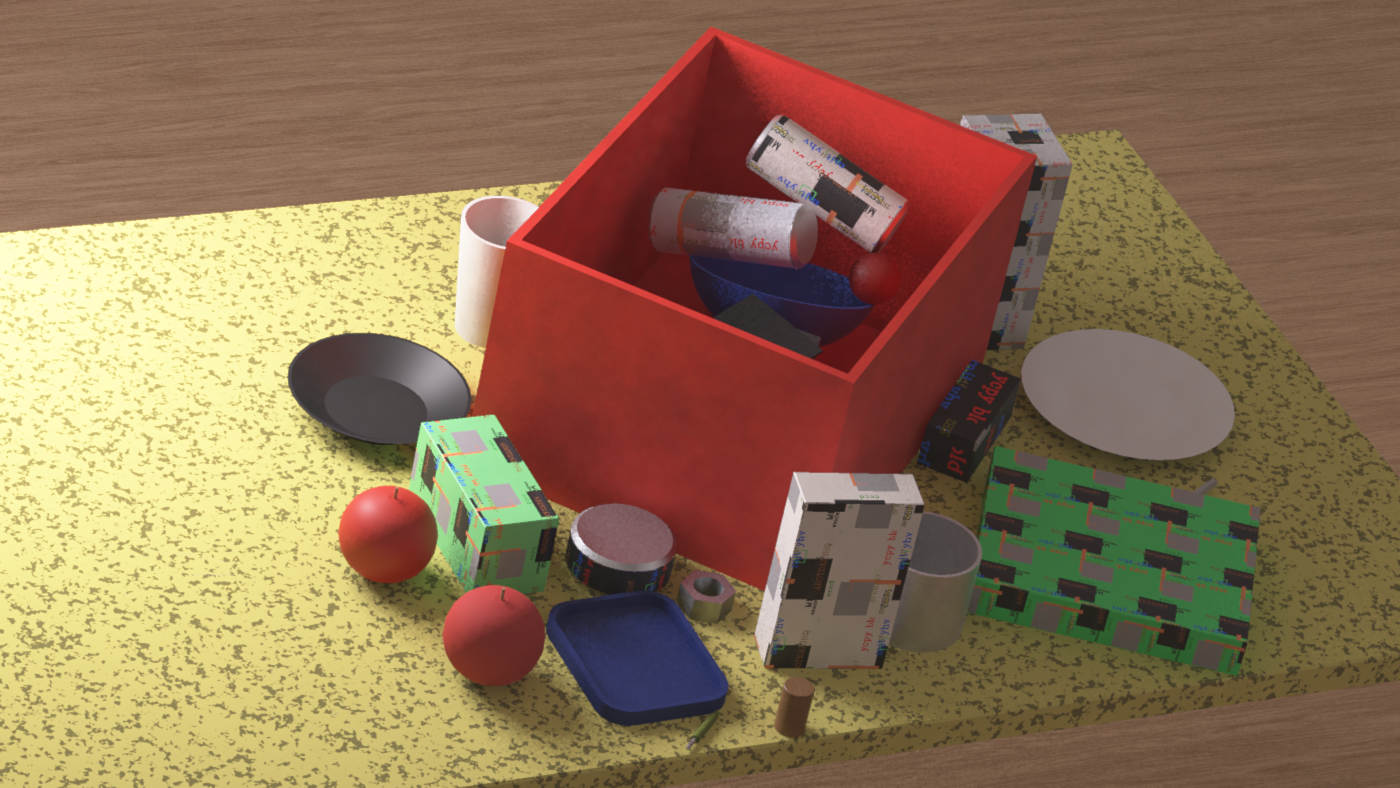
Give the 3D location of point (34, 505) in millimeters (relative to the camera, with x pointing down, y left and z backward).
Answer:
(87, 518, -4342)

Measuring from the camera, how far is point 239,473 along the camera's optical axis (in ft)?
14.513

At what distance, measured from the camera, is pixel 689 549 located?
443.5 centimetres

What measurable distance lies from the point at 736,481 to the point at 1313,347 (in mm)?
1845

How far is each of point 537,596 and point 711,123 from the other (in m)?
0.538

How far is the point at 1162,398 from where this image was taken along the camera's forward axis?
4739 mm

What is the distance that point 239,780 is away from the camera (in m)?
4.120

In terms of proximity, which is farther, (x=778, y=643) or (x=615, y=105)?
(x=615, y=105)

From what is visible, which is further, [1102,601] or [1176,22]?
[1176,22]

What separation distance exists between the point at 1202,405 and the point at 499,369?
66.0 centimetres

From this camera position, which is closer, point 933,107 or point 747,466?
point 747,466

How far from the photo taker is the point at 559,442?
174.69 inches

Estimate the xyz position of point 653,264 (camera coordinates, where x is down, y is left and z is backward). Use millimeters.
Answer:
(-111, 40, -4764)

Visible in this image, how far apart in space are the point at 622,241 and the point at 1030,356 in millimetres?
368

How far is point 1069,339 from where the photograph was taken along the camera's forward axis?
4766 mm

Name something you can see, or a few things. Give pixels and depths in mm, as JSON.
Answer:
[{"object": "nut", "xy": [706, 596], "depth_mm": 4371}]

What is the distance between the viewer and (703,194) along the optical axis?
4604 millimetres

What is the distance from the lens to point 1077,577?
4.457 m
